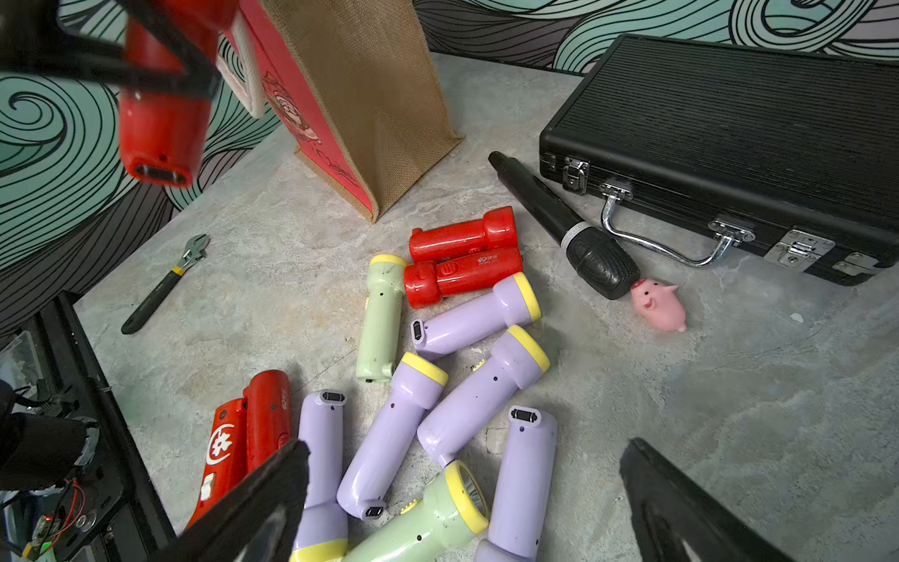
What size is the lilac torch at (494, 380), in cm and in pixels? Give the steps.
Actual size ≈ 12.2 cm
Edge pixels: (423, 448), (535, 341)
Size in pixels = √((535 - 423)² + (448 - 341)²) = 155 px
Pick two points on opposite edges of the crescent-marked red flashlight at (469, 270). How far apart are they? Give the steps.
Actual size ≈ 12.2 cm
Edge pixels: (405, 289), (520, 255)
Size in pixels = √((520 - 405)² + (289 - 255)²) = 120 px
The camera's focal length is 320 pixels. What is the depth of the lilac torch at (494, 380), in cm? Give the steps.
Distance = focal length × actual size / size in pixels = 320 × 12.2 / 155 = 25.2 cm
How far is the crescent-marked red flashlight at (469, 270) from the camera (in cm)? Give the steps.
Distance = focal length × actual size / size in pixels = 320 × 12.2 / 120 = 32.5 cm
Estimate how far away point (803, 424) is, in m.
0.23
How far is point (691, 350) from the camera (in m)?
0.27
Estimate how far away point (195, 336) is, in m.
0.40
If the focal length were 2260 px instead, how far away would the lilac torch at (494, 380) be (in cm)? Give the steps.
Distance = focal length × actual size / size in pixels = 2260 × 12.2 / 155 = 177.9 cm
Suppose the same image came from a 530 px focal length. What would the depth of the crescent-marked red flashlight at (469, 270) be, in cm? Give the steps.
Distance = focal length × actual size / size in pixels = 530 × 12.2 / 120 = 53.9 cm
